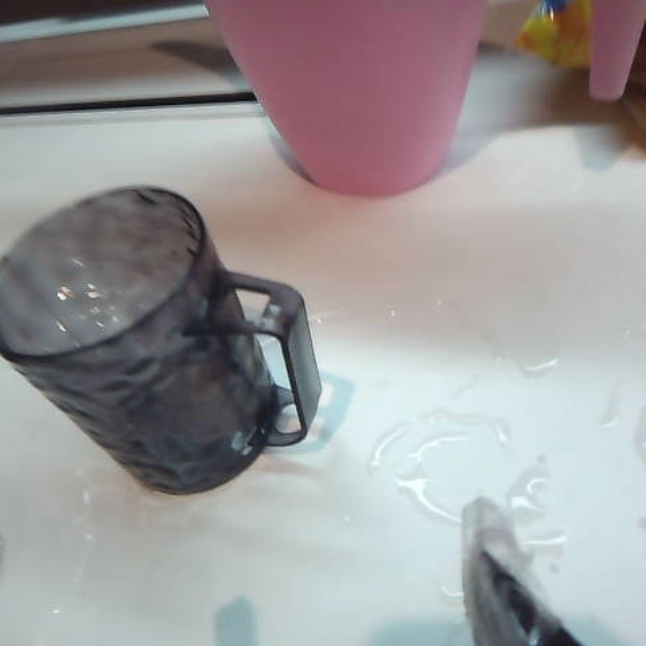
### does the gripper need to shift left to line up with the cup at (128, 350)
Yes.

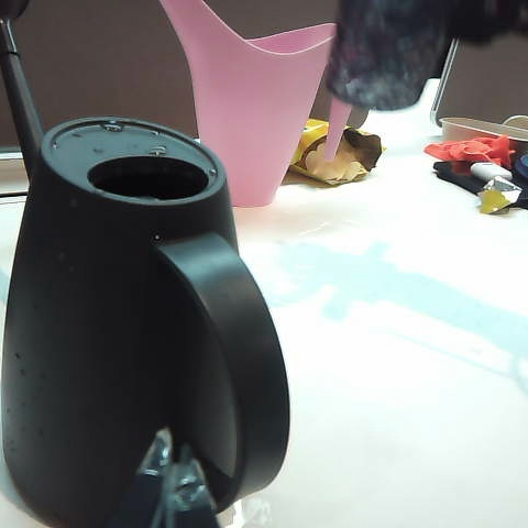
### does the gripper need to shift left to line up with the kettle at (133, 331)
Yes.

